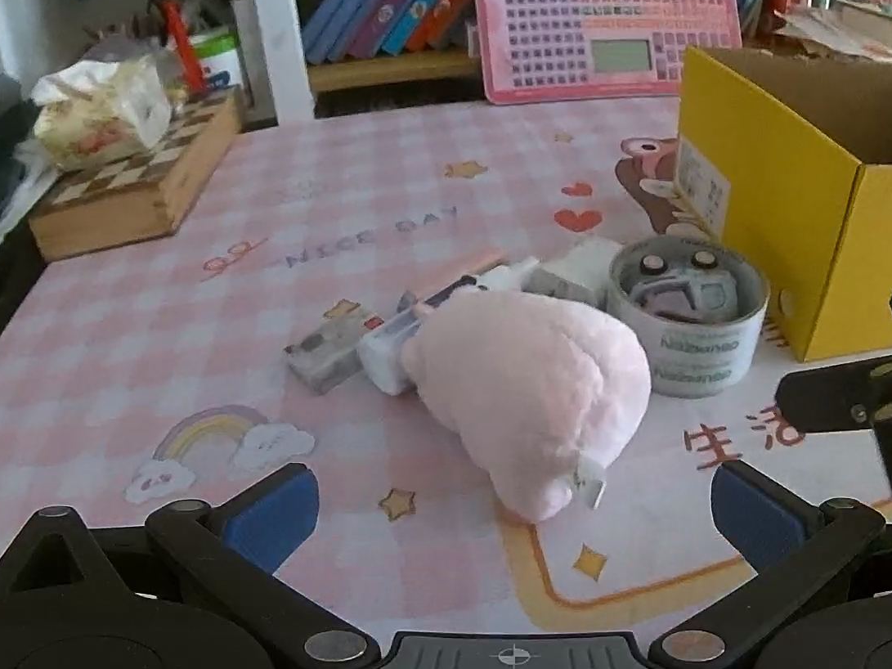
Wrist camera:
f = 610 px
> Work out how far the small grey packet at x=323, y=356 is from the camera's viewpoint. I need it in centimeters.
30.4 cm from the camera.
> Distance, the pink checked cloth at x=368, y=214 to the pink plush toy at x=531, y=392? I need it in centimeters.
Straight line: 28.2 cm.
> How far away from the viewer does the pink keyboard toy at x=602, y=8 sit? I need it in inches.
Roughly 24.4 in.
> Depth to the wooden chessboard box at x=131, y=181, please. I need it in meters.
0.423 m or so.
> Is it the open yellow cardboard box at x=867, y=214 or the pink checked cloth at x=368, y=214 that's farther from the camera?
The pink checked cloth is the more distant one.
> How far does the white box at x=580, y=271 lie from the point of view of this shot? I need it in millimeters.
That's 335 mm.
